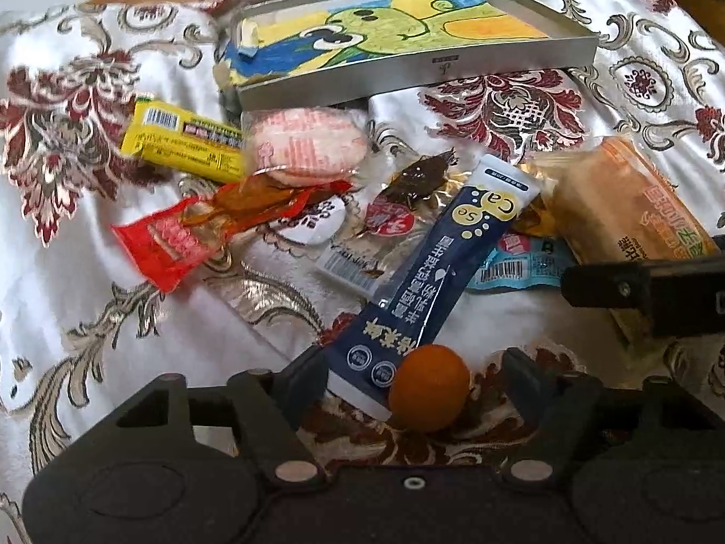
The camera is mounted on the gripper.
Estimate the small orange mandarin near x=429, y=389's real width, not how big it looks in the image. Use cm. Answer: 2.9
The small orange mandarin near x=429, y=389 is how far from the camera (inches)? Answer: 5.7
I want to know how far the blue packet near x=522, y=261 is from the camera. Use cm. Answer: 22.1
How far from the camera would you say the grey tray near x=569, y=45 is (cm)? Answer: 32.9
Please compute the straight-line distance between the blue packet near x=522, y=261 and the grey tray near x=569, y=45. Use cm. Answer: 25.1
